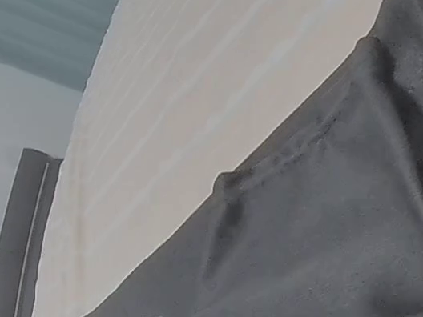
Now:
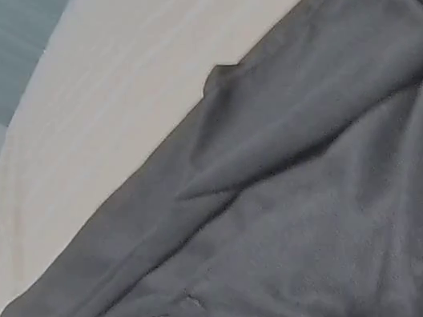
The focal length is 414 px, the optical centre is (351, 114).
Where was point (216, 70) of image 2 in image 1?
[222, 177]
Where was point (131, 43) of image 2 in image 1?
[168, 65]
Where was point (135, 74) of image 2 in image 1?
[169, 110]
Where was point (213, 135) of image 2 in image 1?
[224, 253]
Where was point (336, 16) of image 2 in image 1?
[349, 142]
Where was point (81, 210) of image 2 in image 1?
[125, 254]
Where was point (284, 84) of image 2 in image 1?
[293, 216]
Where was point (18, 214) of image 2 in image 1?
[80, 222]
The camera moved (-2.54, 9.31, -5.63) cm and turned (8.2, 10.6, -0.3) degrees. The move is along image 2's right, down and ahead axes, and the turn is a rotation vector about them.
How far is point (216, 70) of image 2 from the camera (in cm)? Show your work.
In image 1: (222, 177)
Lens distortion: small
Corrected for the turn = (222, 177) rotated by (-8.2, -10.6, 0.3) degrees = (125, 247)
Disparity in y = 247 - 70 = 177 px
Pixels from centre = 247 - 114 = 133 px
Depth = (focal length * move down - pixels from centre * move ahead) / disparity = (414 * 9.31 - 133 * (-5.63)) / 177 = (3854.34 - (-748.79)) / 177 = 4603.13 / 177 = 26.0 cm
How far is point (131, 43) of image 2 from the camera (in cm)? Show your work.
In image 1: (168, 65)
Lens distortion: too large to triangulate
Depth ≈ 47.9 cm
